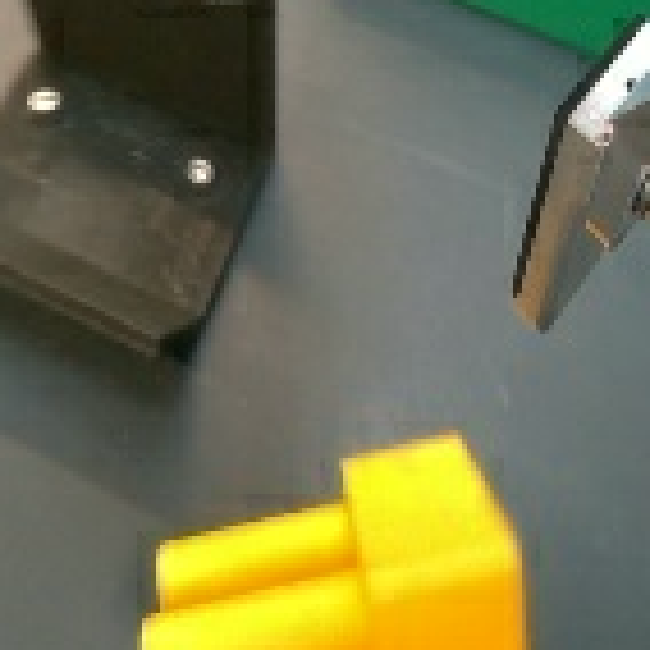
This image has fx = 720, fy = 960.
In the real scene, the dark fixture at 70,135 and the surface at 249,551 are separated by 16.6 centimeters, point to point.
From the lens, the surface at 75,446 is about 26.4 centimeters away.
The estimated depth of the surface at 331,492 from the camera is 26.2 centimeters.
Between the surface at 176,162 and the surface at 70,528, the one that lies farther from the camera is the surface at 176,162.
The depth at the dark fixture at 70,135 is 30.8 centimeters.
The surface at 48,510 appears at a camera distance of 25.5 centimeters.
From where the picture was taken, the surface at 547,533 is about 26.0 centimeters away.
The range from the camera to the surface at 249,551 is 22.3 centimeters.
